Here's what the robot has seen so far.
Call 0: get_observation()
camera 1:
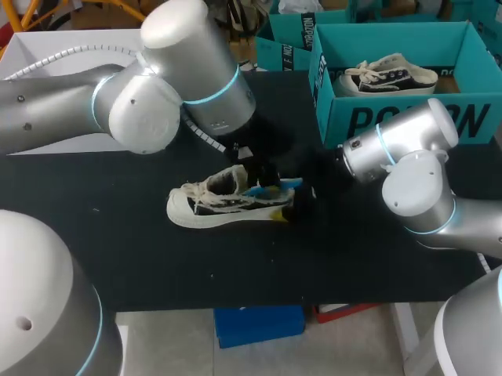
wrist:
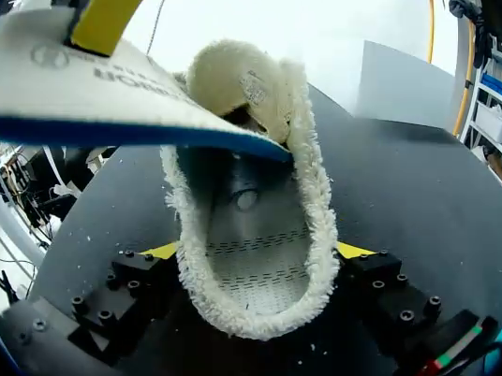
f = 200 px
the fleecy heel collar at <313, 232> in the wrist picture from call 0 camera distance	7.5 cm
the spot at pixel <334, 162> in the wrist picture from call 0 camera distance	19.5 cm
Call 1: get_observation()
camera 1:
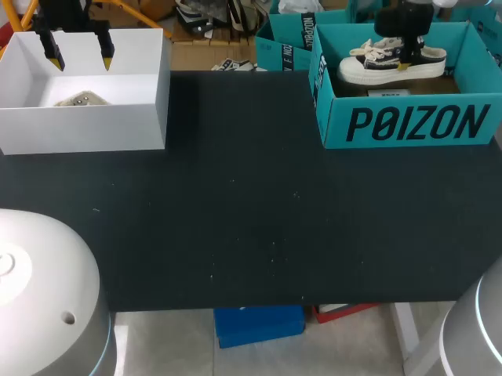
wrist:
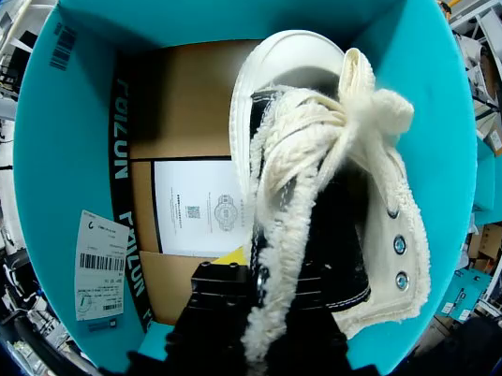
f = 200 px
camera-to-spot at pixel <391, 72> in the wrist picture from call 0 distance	23.0 cm
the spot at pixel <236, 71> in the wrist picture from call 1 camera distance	18.6 cm
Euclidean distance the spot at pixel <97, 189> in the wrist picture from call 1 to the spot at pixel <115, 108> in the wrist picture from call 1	9.0 cm
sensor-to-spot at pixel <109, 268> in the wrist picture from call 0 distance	10.7 cm
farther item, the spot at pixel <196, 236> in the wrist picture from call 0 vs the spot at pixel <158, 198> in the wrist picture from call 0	the spot at pixel <158, 198> in the wrist picture from call 0
